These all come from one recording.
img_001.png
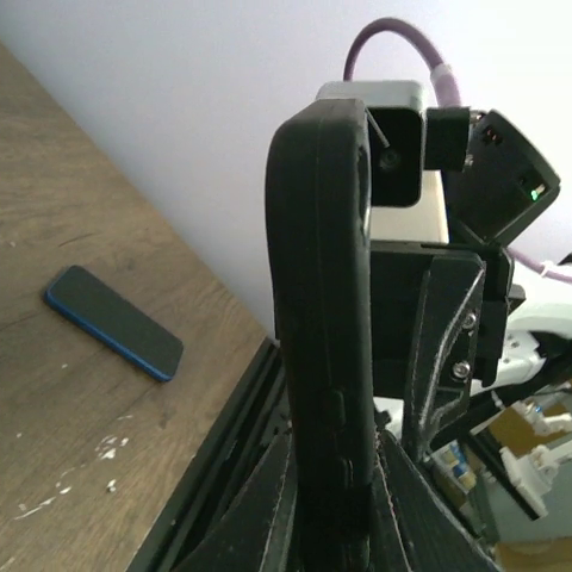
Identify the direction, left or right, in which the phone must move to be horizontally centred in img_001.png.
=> Right
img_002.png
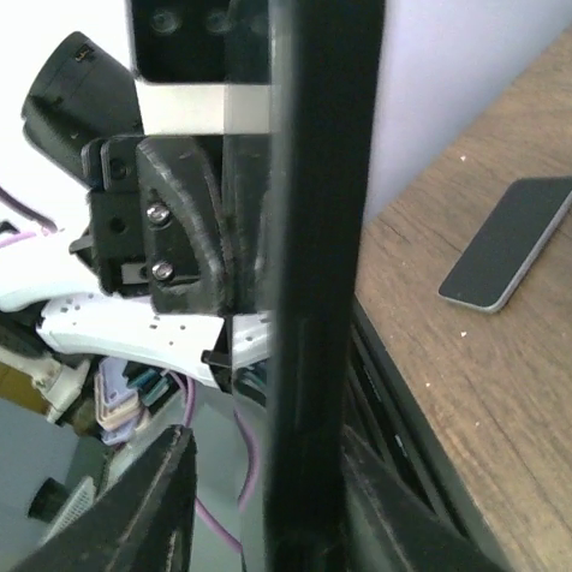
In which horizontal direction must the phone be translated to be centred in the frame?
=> Left
